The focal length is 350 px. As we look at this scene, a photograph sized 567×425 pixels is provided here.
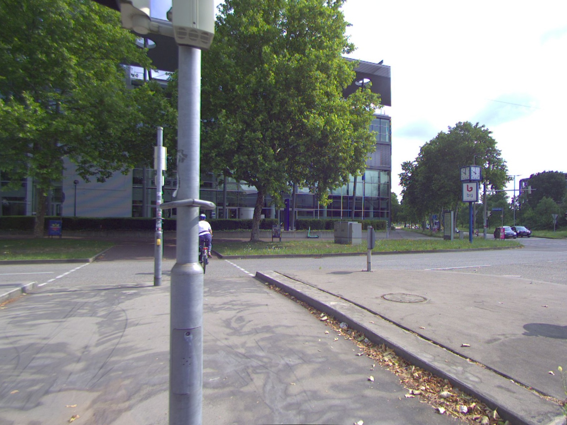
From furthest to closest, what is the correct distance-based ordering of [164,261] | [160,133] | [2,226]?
[2,226], [160,133], [164,261]

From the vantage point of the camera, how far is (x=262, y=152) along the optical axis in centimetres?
1896

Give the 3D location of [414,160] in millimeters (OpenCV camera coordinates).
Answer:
(25151, -9485, 65804)

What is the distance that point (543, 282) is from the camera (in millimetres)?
7712

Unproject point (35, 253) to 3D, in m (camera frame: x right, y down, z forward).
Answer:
(-10.75, 1.72, 15.73)

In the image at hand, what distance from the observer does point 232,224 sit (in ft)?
37.4

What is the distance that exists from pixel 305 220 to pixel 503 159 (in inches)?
1262

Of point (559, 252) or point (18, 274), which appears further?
point (559, 252)

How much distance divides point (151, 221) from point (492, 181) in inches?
1622

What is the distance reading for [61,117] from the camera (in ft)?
52.8

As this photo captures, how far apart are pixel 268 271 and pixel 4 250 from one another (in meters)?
13.1

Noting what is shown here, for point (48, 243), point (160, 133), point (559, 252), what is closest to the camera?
point (559, 252)

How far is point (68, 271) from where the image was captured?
11627 mm

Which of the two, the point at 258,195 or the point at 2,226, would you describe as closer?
the point at 2,226

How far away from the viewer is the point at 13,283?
9.41m

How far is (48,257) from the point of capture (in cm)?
1425

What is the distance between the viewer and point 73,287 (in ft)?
25.4

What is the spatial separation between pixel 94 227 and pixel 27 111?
532 inches

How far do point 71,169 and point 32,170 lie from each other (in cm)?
151

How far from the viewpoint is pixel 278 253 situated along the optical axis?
16533mm

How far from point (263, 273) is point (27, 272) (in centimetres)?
745

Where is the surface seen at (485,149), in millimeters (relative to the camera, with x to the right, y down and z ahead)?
(26597, -7931, 44570)

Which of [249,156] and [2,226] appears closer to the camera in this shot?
[249,156]
